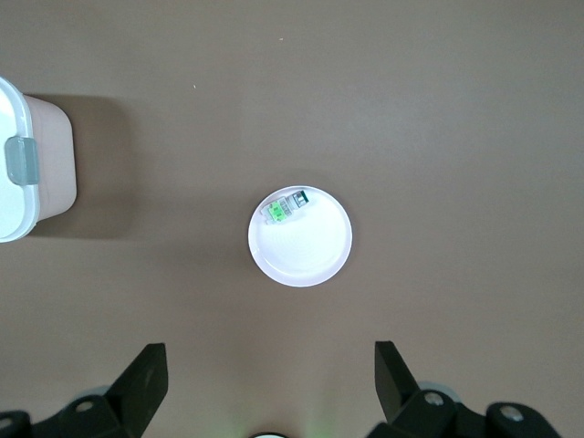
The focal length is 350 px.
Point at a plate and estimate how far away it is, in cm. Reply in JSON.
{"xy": [301, 251], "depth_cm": 65.0}
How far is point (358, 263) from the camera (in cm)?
65.2
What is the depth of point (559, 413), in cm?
68.8
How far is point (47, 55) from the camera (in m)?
0.609
